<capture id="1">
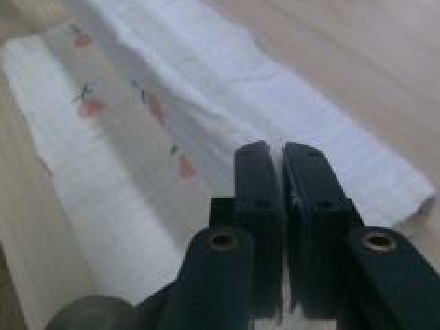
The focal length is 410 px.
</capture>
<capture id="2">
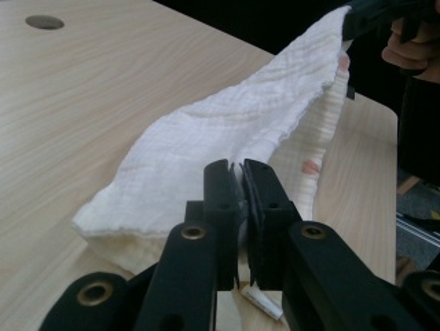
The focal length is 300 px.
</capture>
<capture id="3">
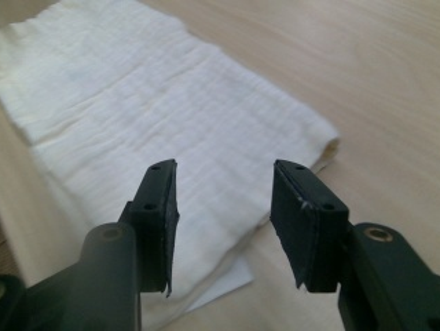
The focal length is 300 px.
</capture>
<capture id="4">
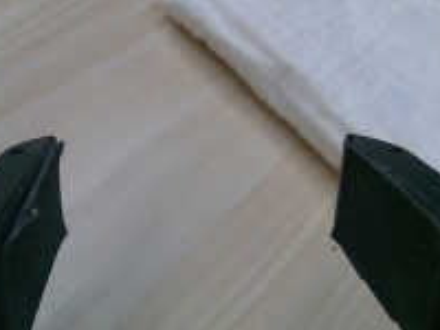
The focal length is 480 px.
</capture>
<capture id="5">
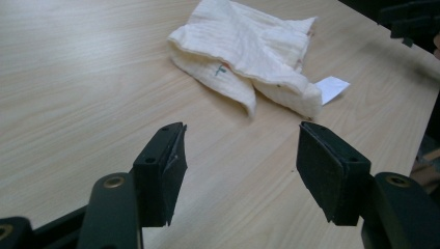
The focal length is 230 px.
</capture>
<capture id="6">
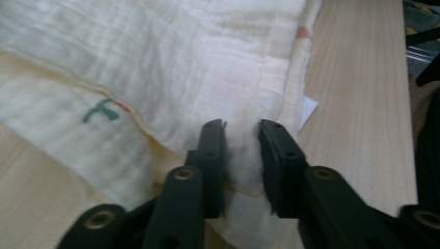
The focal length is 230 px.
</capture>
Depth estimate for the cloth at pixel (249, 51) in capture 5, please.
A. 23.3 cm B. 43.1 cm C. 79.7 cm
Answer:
A. 23.3 cm
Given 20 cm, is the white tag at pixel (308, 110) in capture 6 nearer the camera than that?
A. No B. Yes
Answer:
B. Yes
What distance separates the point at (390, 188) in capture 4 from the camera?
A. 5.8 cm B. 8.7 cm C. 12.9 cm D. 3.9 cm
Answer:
B. 8.7 cm
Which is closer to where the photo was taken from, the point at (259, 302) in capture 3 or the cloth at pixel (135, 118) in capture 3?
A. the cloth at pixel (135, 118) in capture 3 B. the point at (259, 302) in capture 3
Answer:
B. the point at (259, 302) in capture 3
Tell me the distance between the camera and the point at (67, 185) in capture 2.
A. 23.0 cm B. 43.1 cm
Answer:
A. 23.0 cm
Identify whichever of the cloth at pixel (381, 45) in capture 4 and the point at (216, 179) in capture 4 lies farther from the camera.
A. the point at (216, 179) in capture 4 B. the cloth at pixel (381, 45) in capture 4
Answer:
B. the cloth at pixel (381, 45) in capture 4
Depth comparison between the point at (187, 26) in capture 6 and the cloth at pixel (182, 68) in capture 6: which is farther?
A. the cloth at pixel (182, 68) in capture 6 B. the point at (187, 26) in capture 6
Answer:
B. the point at (187, 26) in capture 6
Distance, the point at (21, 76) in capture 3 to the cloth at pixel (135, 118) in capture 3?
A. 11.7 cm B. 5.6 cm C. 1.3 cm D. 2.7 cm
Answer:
A. 11.7 cm
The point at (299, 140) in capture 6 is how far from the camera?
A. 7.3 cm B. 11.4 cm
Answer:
B. 11.4 cm
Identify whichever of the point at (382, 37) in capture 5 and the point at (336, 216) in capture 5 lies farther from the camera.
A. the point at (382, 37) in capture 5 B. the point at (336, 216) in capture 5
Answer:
A. the point at (382, 37) in capture 5
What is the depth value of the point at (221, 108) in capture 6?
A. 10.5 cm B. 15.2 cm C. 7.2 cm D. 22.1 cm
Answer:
A. 10.5 cm
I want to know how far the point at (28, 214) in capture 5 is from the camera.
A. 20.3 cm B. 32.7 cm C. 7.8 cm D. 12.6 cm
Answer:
D. 12.6 cm
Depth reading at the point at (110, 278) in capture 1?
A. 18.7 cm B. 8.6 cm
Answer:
A. 18.7 cm
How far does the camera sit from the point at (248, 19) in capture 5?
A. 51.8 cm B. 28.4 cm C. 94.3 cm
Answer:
B. 28.4 cm
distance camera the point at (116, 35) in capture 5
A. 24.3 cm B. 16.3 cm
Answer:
A. 24.3 cm
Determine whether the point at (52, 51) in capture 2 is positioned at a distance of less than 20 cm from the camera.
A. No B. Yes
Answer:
A. No
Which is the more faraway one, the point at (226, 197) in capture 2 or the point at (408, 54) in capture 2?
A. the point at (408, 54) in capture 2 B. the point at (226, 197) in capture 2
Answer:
A. the point at (408, 54) in capture 2
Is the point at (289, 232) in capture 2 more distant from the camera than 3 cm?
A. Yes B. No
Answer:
A. Yes
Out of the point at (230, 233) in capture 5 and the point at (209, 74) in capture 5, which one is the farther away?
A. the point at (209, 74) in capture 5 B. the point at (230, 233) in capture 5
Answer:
A. the point at (209, 74) in capture 5
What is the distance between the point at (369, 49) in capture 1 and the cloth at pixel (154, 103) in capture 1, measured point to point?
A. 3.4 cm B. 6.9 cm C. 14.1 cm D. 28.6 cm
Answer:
C. 14.1 cm
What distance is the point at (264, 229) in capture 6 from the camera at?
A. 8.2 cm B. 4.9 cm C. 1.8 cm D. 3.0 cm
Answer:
A. 8.2 cm
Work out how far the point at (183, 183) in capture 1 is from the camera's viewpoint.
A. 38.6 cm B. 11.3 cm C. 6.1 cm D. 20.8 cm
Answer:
D. 20.8 cm
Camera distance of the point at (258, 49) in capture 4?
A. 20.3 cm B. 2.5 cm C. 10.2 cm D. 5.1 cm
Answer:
A. 20.3 cm
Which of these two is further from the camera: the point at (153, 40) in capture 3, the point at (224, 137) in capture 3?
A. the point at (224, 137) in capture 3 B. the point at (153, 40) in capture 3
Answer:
B. the point at (153, 40) in capture 3
